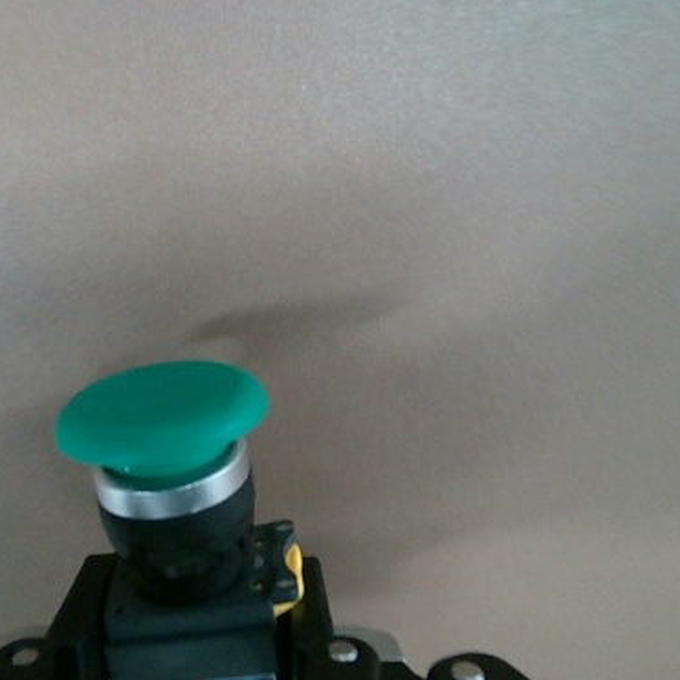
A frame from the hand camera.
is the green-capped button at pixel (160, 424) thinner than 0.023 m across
Nope.
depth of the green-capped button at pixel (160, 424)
12.6 cm.
